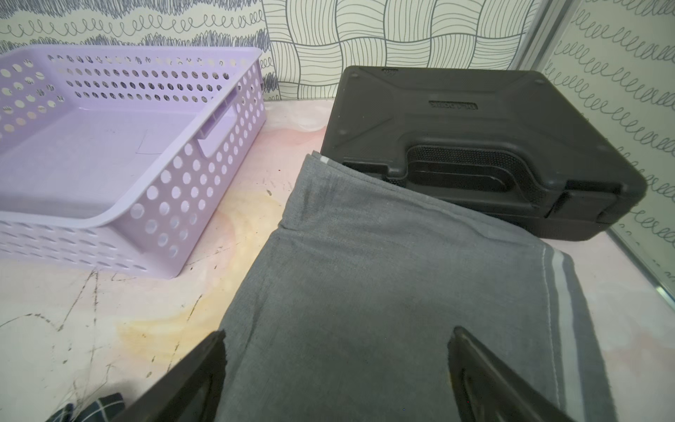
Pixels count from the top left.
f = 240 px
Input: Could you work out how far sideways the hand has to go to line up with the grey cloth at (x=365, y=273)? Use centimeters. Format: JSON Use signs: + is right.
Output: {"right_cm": 2.4}
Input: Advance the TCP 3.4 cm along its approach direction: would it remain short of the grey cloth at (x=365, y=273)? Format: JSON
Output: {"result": true}
